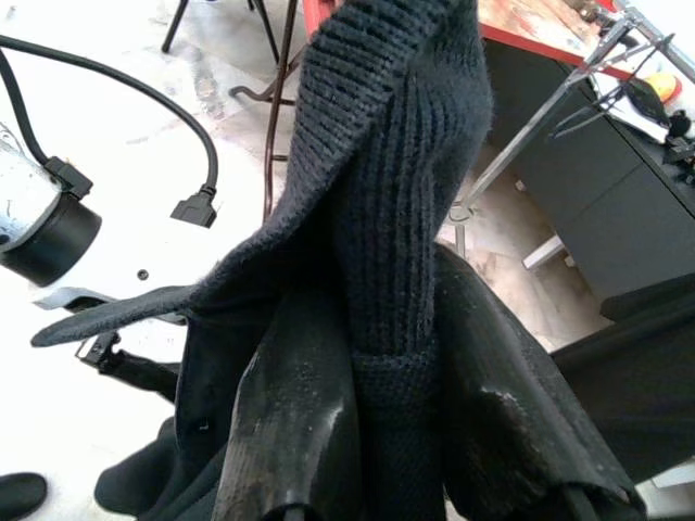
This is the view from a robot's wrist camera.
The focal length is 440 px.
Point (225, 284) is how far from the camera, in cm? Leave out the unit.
8.0
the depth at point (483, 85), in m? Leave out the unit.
0.070
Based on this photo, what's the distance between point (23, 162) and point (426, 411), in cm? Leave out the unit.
25.3
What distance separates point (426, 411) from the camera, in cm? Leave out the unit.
6.4
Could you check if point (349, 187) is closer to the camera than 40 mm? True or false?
False
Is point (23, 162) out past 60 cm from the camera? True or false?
False
